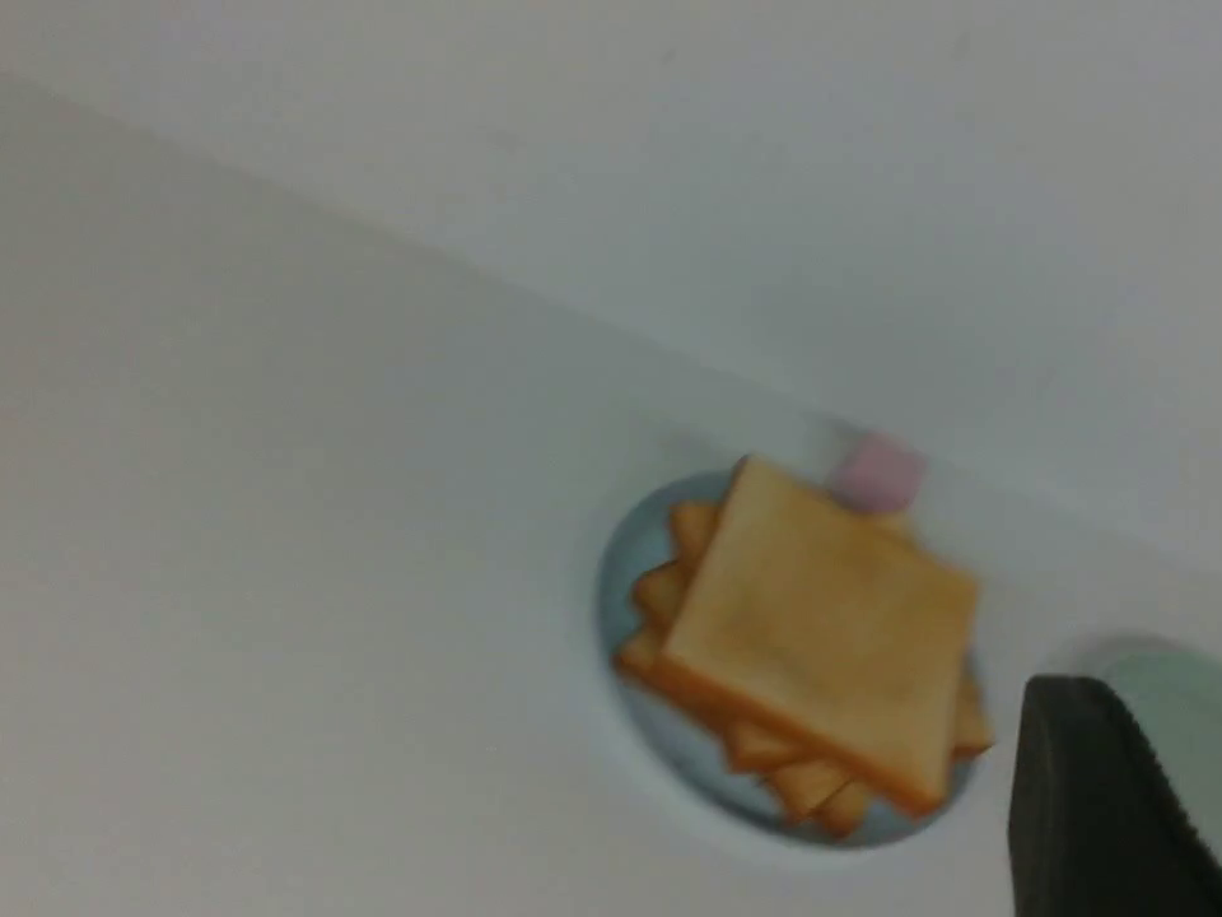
Judging by the image, how wide do you think the toast located at x=821, y=628 is? Reply in plain English.

It's about 0.132 m across.

In the actual world, the toast located at x=821, y=628 is how far from the grey plate located at x=685, y=746? Reply in plain English.

Best guess: 0.080 m.

